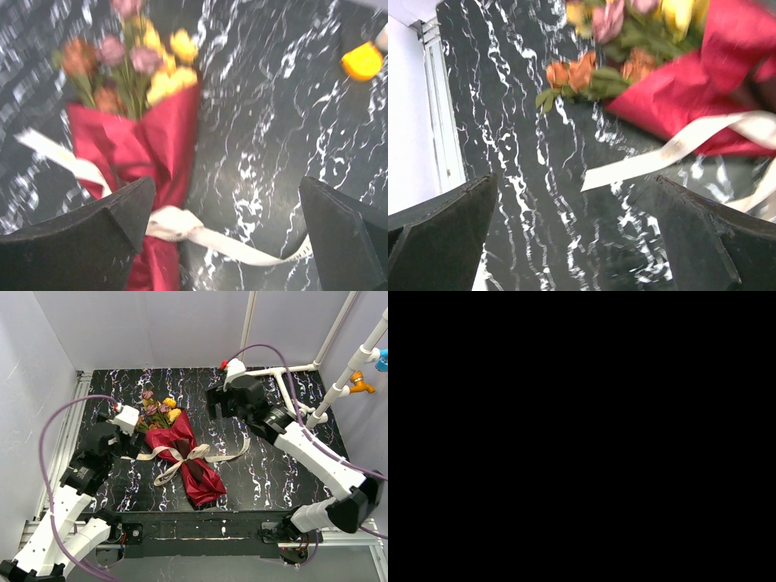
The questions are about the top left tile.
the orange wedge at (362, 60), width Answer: I'd say 64 millimeters.
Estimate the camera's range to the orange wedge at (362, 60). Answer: The camera is 441 millimeters from the orange wedge at (362, 60).
